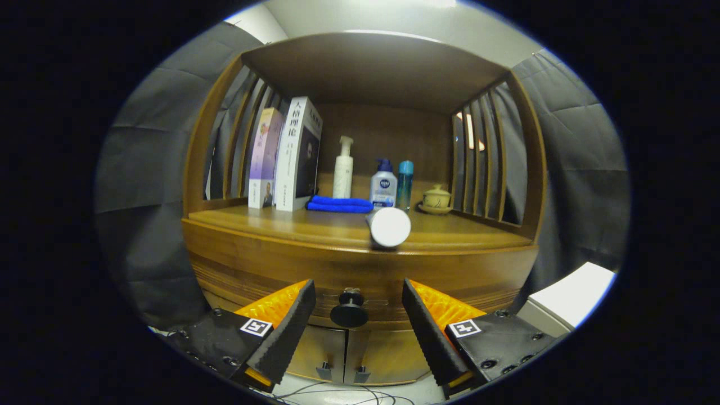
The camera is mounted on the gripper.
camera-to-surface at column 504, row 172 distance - 278 mm
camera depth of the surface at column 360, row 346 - 188 mm
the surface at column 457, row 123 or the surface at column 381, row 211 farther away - the surface at column 457, row 123
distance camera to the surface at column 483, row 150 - 354 mm
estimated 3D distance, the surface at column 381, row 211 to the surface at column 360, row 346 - 217 mm
